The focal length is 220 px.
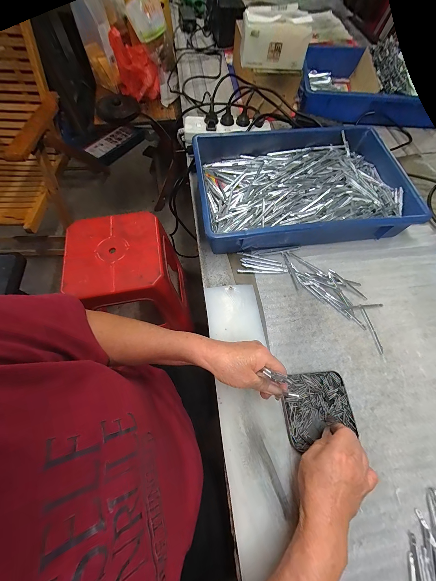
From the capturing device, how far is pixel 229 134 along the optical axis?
49.6 cm

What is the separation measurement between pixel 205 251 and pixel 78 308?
0.810 ft

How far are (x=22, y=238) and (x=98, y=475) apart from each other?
121.7cm

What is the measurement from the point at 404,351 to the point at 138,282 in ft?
1.942

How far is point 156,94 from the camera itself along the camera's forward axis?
75.1 cm

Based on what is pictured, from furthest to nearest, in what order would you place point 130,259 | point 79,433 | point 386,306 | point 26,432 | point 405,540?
point 130,259 → point 386,306 → point 405,540 → point 79,433 → point 26,432

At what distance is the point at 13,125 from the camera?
85.7 centimetres

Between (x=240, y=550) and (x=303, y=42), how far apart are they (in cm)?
90.8

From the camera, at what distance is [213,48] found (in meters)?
0.725

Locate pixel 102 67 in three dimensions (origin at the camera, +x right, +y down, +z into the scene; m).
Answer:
(-0.345, -0.662, 0.652)

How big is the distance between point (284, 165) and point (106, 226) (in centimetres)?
51.1

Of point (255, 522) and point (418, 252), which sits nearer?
point (255, 522)

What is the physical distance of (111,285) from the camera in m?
0.590

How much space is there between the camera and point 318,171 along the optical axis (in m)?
0.489

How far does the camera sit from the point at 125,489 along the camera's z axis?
7.41 inches

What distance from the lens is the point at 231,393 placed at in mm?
333

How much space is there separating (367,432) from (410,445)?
0.060 meters

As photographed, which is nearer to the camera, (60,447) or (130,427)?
(60,447)

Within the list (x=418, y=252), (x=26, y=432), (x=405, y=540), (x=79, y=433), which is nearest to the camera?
(x=26, y=432)

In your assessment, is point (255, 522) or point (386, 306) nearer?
point (255, 522)

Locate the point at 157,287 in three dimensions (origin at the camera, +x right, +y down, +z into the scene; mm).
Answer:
(-168, -7, 604)

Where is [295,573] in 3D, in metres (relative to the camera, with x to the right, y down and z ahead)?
(0.074, 0.271, 0.210)

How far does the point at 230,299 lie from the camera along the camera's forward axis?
402mm
